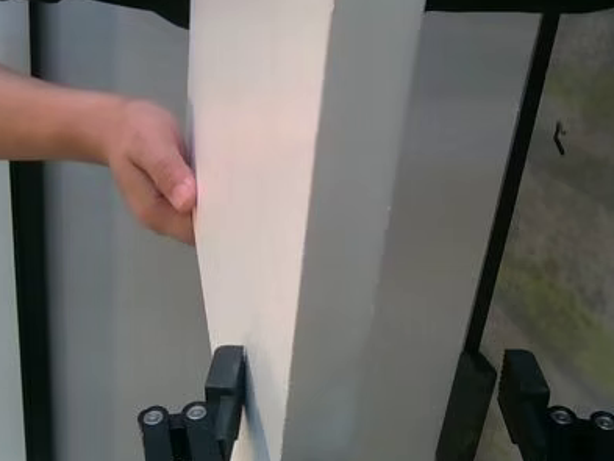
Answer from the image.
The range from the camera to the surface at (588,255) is 3.6 ft.
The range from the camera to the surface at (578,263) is 3.6 ft.
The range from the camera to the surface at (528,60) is 4.1 ft.
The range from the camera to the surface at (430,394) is 5.1 ft.
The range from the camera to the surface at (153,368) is 4.4 ft.
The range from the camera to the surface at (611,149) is 3.4 ft.
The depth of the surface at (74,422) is 4.4 ft.
